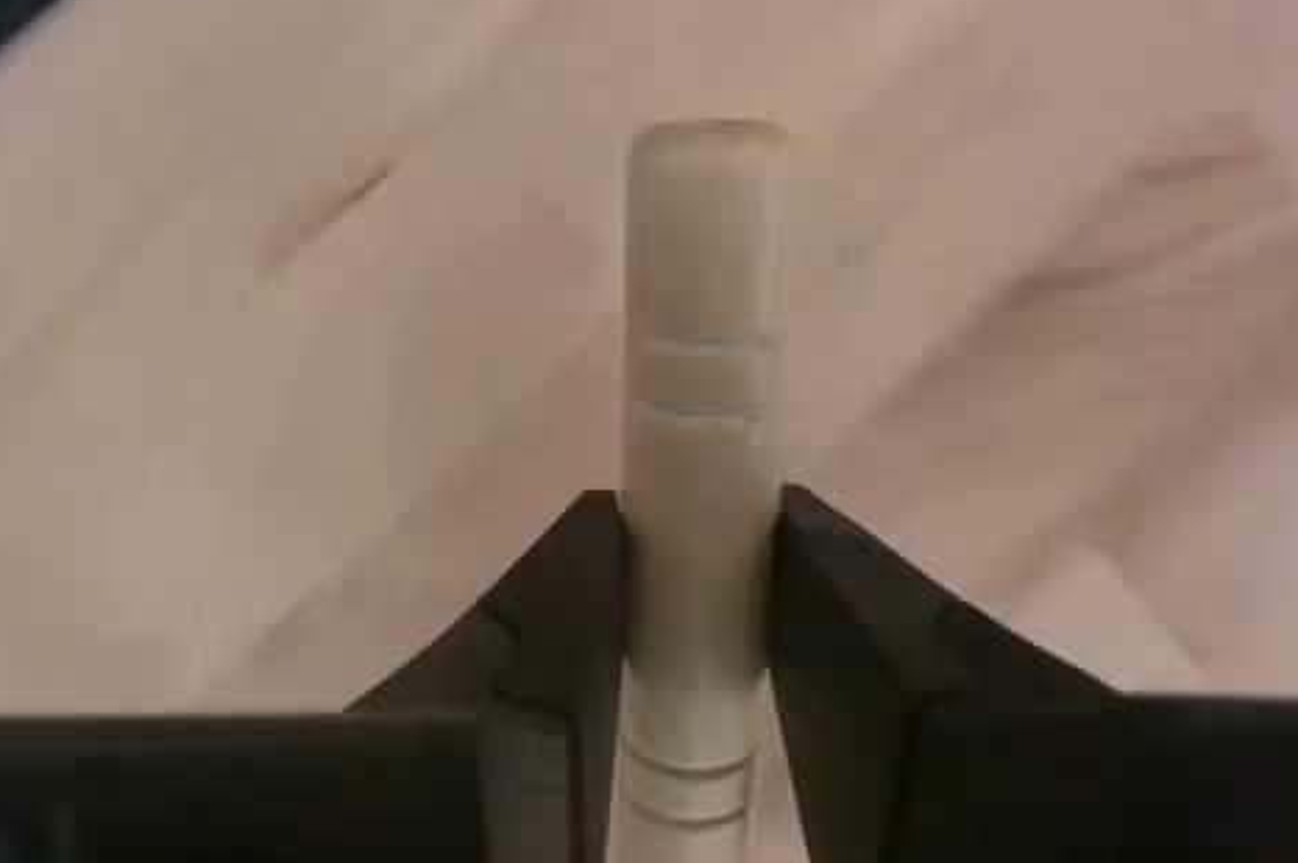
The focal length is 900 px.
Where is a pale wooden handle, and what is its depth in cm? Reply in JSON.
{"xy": [706, 162], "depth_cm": 8.5}
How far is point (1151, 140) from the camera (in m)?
0.176
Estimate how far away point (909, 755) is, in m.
0.063
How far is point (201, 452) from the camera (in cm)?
15.7
